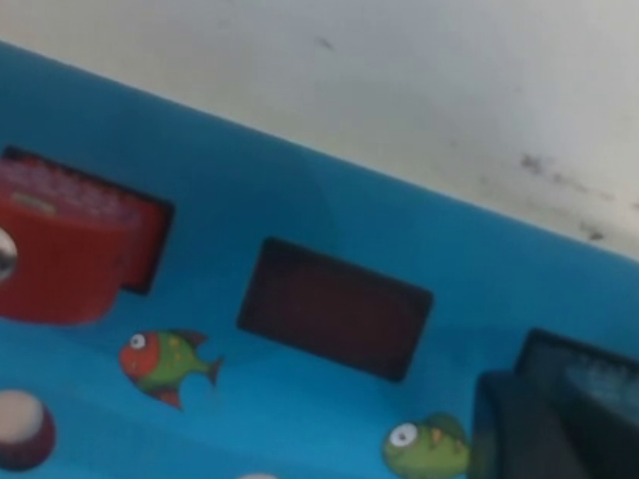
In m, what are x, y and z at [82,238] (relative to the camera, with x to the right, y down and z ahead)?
(-0.026, 0.000, 0.102)

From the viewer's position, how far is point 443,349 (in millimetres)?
135

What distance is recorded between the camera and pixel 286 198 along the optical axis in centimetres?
13.4

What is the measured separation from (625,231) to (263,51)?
0.191ft

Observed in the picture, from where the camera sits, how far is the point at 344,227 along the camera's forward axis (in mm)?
134

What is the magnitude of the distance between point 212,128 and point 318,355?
3.7 cm

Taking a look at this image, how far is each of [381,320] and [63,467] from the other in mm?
53

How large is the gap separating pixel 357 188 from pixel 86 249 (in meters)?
0.044

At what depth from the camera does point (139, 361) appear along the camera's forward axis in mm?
137

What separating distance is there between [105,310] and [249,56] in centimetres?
4.5

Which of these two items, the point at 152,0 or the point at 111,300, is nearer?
the point at 111,300

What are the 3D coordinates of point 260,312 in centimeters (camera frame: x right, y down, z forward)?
(-0.9, 1.1, 13.5)

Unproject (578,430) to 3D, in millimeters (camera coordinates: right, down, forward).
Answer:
(27, 20, 100)

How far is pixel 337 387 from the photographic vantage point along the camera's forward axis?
0.136m

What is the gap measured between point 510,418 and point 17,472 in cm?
7.8

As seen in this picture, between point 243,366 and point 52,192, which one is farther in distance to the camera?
point 243,366

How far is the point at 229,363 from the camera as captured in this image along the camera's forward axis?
0.448 ft

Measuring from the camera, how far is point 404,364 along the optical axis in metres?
0.136

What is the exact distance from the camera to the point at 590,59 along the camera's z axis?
134 mm

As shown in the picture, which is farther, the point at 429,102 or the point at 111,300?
the point at 429,102

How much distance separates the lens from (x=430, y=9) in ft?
0.438
